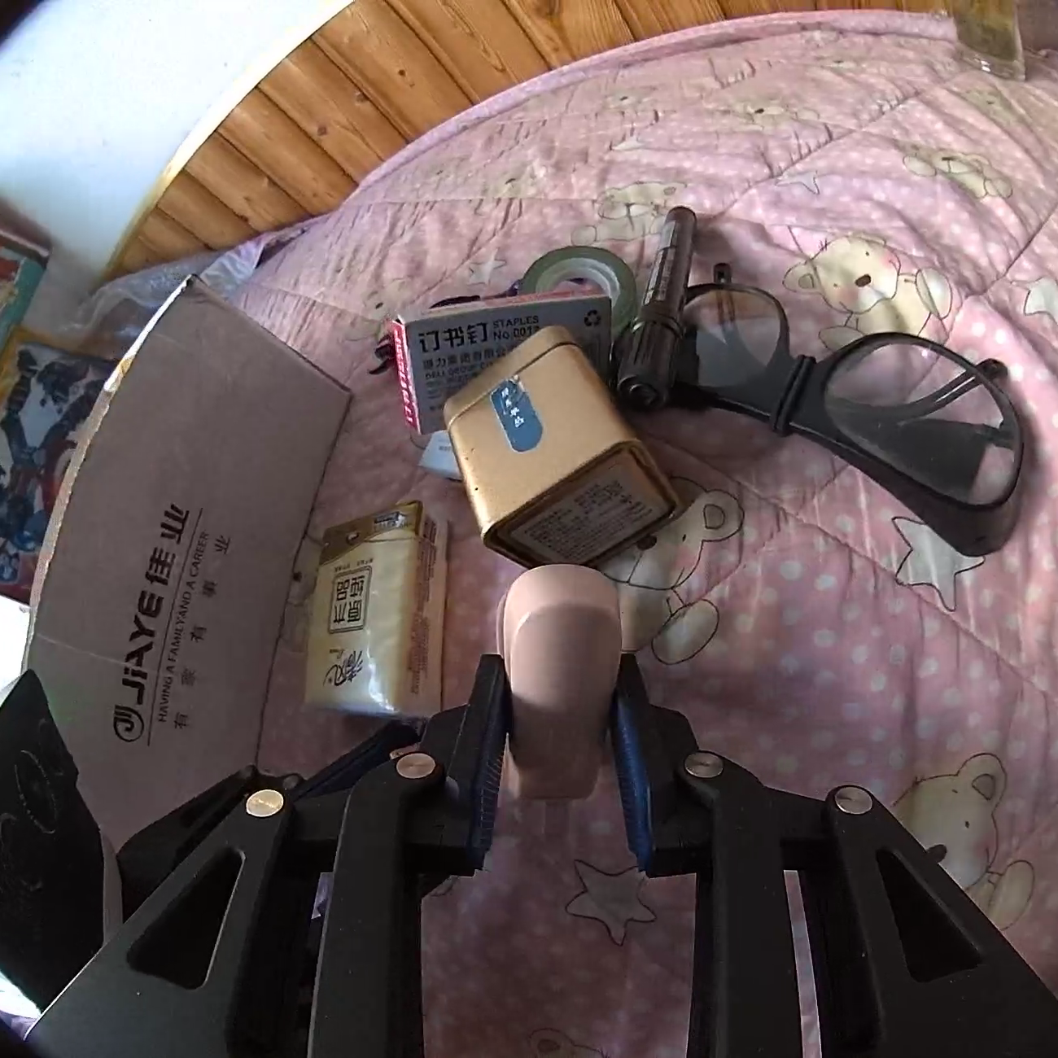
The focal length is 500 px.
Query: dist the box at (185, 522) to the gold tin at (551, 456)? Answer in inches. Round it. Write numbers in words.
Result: seven inches
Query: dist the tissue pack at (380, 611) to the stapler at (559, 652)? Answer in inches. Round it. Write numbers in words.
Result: three inches
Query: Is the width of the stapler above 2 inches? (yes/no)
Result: no
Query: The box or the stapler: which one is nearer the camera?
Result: the stapler
